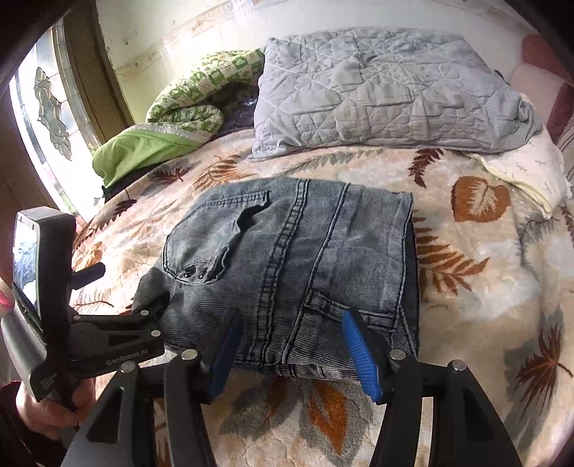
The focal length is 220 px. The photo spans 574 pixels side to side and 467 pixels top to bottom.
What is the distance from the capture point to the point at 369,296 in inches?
5.80

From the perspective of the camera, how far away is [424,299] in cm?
16.5

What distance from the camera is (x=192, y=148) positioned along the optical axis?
1.658 ft

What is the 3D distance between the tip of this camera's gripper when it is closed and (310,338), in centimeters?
2.1

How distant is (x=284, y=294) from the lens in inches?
6.04

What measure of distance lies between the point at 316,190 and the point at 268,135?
27.3 cm

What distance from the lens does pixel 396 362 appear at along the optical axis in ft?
0.232

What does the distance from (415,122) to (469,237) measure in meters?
0.230

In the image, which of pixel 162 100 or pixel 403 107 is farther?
pixel 162 100

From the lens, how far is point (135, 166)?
463 mm

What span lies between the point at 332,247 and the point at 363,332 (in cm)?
8.8

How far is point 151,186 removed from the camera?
47.5 cm

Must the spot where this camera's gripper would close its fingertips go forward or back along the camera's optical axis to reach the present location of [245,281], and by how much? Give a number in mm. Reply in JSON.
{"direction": "forward", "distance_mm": 32}

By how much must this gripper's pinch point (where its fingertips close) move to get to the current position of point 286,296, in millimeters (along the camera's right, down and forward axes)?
(-4, -7, 23)

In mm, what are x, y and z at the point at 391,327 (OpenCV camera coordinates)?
(70, 51, 135)

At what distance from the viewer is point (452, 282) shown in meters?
0.168

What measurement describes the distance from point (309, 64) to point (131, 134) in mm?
489

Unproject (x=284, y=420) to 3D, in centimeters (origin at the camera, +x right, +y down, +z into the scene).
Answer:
(-0.4, 12.0, 12.6)

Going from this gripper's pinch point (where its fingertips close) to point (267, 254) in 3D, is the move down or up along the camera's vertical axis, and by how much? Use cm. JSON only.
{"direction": "up", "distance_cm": 3.6}

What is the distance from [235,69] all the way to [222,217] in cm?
49.6

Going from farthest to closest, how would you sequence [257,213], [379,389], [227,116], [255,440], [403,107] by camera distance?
[227,116]
[403,107]
[257,213]
[255,440]
[379,389]

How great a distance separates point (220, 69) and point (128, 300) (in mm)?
589

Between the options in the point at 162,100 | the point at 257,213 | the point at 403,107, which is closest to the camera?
the point at 257,213

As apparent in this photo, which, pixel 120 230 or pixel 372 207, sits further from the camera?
pixel 120 230

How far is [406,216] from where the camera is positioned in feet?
0.627

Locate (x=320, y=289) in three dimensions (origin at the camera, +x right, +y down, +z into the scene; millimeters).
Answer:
(21, 25, 153)

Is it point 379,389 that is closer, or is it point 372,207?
point 379,389
